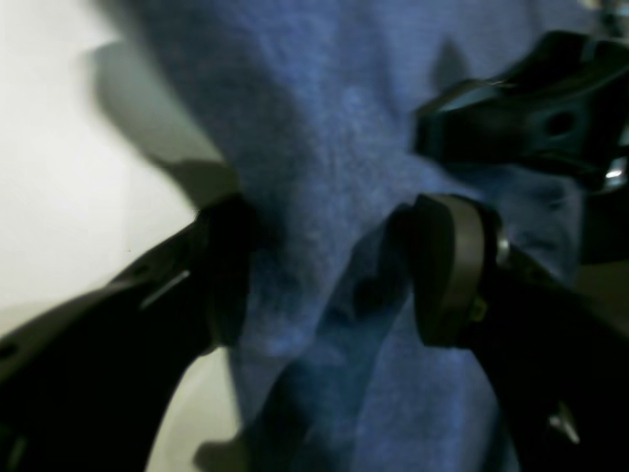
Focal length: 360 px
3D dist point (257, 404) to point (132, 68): 0.102 meters
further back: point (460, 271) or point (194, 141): Point (194, 141)
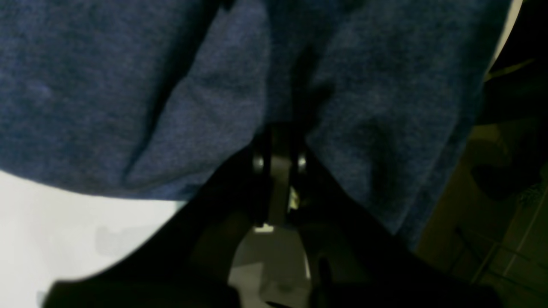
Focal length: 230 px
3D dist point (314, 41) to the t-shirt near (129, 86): 0.078 meters
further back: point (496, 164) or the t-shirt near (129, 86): Point (496, 164)
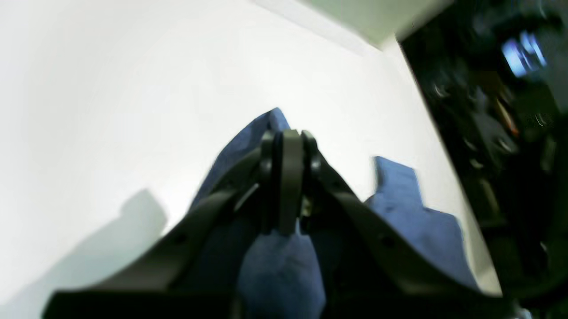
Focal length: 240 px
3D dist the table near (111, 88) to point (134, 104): 0.022 meters
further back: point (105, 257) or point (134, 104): Point (134, 104)
